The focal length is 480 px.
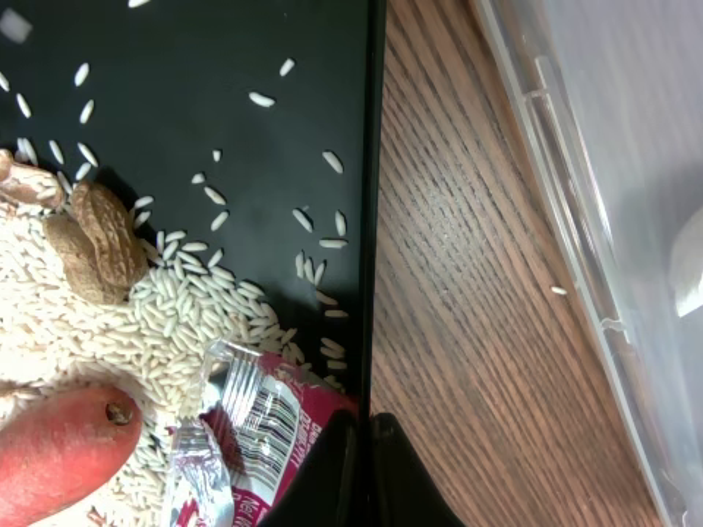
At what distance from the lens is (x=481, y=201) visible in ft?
0.513

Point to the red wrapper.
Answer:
(246, 438)

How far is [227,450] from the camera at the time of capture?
15.9 cm

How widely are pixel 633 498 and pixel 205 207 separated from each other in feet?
0.682

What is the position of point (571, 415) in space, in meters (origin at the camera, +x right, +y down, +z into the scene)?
(0.087, 0.060, 0.183)

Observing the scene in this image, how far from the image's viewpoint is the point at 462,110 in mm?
148

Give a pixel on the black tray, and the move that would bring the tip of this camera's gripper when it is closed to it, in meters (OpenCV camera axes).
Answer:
(188, 88), offset (-0.050, -0.085, 0.045)

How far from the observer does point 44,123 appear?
0.143 metres

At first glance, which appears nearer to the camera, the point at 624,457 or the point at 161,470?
the point at 161,470

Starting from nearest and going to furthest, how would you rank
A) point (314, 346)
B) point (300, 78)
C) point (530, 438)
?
1. point (300, 78)
2. point (314, 346)
3. point (530, 438)

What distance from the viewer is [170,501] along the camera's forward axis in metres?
0.168

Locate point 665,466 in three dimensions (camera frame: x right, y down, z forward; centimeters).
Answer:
(12.6, 8.2, 18.6)

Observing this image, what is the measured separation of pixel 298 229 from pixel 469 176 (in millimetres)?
58

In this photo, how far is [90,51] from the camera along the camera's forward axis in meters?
0.137

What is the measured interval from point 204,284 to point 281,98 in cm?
6.4

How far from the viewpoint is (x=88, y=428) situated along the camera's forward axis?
14.9cm

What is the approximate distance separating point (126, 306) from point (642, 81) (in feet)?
0.585

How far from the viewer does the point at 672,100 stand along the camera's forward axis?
0.479ft

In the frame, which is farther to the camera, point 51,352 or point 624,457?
point 624,457
